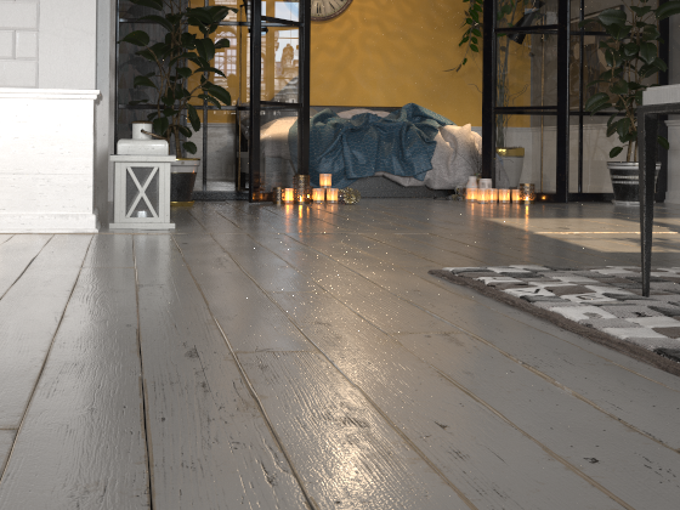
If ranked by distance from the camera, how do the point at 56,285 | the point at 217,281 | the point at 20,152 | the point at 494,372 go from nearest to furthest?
the point at 494,372
the point at 56,285
the point at 217,281
the point at 20,152

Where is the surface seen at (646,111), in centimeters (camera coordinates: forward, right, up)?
(249, 71, 33)

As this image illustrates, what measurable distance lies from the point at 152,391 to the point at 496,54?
633 centimetres

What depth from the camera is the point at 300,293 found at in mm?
2692

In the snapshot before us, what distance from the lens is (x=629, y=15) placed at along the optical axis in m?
7.78

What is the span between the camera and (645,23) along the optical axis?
7074 mm

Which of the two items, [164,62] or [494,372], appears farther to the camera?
[164,62]

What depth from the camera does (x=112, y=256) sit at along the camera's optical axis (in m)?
3.49

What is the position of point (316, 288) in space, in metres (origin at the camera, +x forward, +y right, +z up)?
(2.79, -0.06, -0.08)

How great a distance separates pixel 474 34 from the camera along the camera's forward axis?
10.3m

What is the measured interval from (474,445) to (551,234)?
135 inches

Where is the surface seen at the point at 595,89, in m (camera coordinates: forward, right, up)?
(7.77, 1.85, 1.20)

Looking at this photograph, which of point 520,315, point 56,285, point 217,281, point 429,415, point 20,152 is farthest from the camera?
point 20,152

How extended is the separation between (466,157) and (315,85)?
2489 mm

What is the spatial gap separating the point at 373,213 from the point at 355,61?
4.29 meters

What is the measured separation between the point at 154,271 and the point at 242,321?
0.92 meters

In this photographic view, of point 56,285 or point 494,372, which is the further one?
point 56,285

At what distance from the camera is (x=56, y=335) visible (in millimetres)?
2025

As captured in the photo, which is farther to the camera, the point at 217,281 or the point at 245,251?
the point at 245,251

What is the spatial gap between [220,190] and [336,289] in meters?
4.65

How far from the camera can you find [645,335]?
203cm

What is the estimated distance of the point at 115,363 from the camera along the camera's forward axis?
1.79m

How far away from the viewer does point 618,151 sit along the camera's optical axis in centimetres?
750
